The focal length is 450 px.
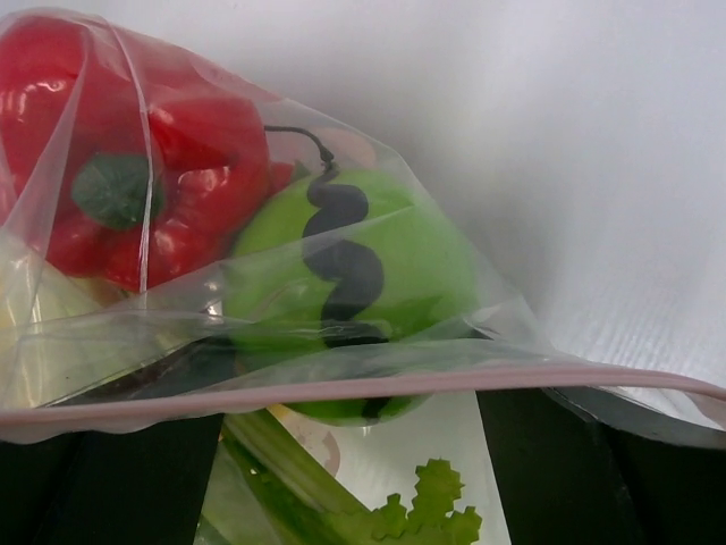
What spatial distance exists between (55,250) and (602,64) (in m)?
0.194

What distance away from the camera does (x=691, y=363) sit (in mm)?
159

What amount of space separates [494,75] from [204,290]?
13.7 centimetres

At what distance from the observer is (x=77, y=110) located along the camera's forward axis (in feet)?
0.373

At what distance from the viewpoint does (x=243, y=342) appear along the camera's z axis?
0.121m

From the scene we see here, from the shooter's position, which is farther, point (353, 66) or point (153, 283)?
point (353, 66)

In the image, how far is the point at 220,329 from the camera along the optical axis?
4.81 inches

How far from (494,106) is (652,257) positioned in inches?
3.24

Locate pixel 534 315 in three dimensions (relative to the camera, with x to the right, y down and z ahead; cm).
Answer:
(6.7, 1.5, 17.3)

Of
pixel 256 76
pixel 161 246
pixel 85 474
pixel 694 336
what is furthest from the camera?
pixel 256 76

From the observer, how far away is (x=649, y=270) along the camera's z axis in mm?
162

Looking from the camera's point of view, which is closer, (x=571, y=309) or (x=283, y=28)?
(x=571, y=309)

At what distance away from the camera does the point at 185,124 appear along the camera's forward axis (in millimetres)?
120

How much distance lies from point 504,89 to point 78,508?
18.1 centimetres

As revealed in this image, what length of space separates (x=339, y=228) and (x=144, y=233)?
2.13 inches

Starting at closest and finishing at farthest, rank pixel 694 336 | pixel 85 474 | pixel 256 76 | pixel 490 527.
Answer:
pixel 85 474
pixel 694 336
pixel 490 527
pixel 256 76

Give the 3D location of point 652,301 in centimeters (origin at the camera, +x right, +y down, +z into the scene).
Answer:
(10.7, 0.9, 16.2)

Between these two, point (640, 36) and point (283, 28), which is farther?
point (283, 28)

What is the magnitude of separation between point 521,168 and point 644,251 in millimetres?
54

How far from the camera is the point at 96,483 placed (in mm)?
65

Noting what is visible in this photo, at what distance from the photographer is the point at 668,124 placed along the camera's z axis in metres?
0.158

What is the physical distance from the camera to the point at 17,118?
4.49 inches

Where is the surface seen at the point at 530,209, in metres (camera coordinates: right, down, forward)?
(0.065, -0.026, 0.172)
